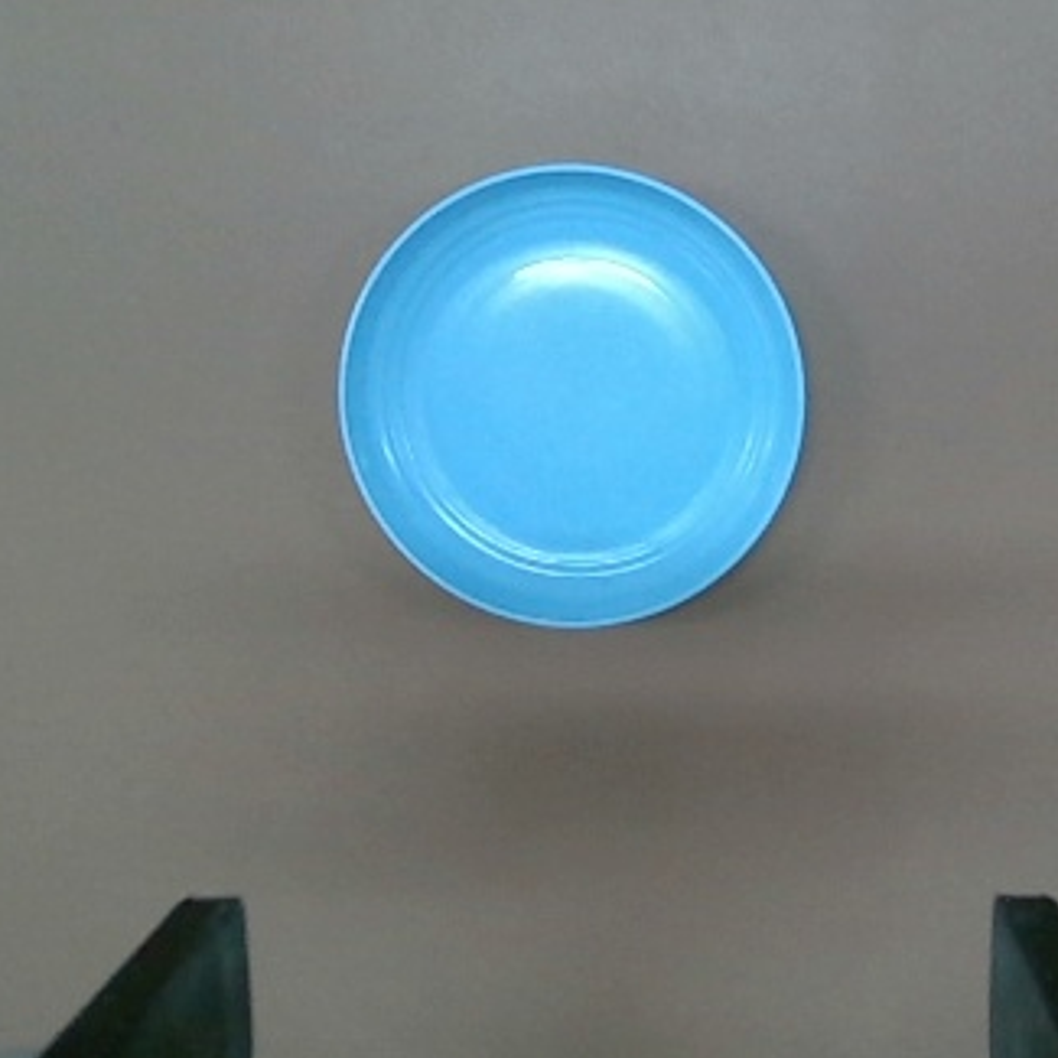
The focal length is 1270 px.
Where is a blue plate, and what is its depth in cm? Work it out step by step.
Location: (574, 353)
Edges: (340, 397), (802, 397)
Size in the image = 802 - 340 = 462 px
Physical size ~ 19.6 cm
Distance = focal length * physical size / size in the image = 1270 * 19.6 / 462 = 53.9 cm
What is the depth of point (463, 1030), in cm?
60.0
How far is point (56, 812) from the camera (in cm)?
58.6
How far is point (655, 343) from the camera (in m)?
0.550
